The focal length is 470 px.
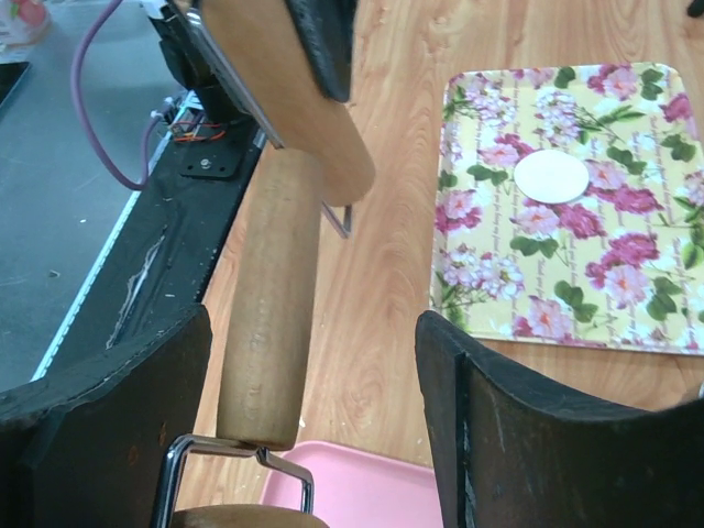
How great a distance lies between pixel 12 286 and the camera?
47.3 centimetres

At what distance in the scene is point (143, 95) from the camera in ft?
1.98

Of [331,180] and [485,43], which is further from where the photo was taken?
[485,43]

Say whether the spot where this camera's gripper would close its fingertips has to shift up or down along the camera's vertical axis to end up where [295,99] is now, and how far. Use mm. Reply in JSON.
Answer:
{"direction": "up", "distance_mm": 71}

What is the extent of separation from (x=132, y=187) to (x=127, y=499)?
0.46 m

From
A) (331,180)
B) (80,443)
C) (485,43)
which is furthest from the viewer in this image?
(485,43)

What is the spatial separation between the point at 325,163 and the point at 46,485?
0.13 meters

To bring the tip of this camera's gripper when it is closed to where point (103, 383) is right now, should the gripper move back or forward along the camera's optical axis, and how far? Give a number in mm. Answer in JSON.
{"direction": "back", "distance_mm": 63}

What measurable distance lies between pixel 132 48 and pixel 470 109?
0.50 meters

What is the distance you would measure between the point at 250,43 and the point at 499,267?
0.991 feet

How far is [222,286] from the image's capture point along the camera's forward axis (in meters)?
0.43

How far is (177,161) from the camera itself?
525 millimetres

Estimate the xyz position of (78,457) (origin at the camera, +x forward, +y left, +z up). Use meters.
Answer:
(0.071, 0.042, -0.030)

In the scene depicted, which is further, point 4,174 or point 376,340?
point 4,174

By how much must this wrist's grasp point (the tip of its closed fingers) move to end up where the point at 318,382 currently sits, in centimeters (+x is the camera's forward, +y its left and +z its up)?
(22.2, 1.4, -7.6)

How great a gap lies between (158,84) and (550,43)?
483 mm

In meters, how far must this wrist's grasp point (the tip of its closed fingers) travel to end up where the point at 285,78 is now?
0.08

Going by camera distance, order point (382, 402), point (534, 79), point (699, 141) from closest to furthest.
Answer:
point (382, 402)
point (699, 141)
point (534, 79)

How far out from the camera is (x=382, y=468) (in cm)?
33.0

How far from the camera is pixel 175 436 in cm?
11.4

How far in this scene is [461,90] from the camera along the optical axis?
19.82 inches

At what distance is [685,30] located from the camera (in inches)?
19.66

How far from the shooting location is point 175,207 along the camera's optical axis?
1.600 ft

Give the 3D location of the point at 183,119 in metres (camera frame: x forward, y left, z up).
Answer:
(0.559, 0.205, 0.175)

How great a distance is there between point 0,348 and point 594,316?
20.72 inches

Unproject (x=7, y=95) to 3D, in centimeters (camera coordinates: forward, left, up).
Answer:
(65.5, 50.1, 24.6)

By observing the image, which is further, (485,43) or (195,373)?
(485,43)
